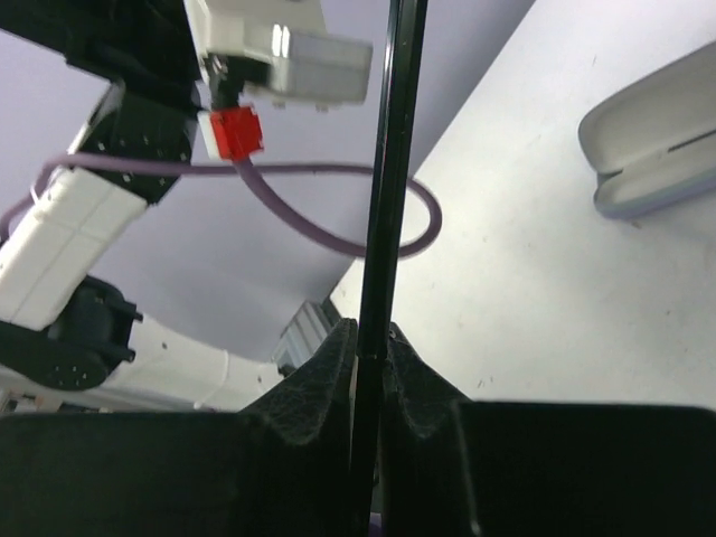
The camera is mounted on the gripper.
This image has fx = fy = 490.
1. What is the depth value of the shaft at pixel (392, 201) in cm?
Around 11.3 cm.
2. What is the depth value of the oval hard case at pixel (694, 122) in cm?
Around 46.4 cm.
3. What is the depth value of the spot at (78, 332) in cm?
Around 43.1 cm.
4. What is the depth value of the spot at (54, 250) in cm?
Around 36.4 cm.
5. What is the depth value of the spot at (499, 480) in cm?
Around 3.1 cm.
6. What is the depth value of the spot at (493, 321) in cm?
Around 57.5 cm.
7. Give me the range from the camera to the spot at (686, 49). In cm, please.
Around 51.6 cm.
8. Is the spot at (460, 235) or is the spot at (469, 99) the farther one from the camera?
The spot at (469, 99).
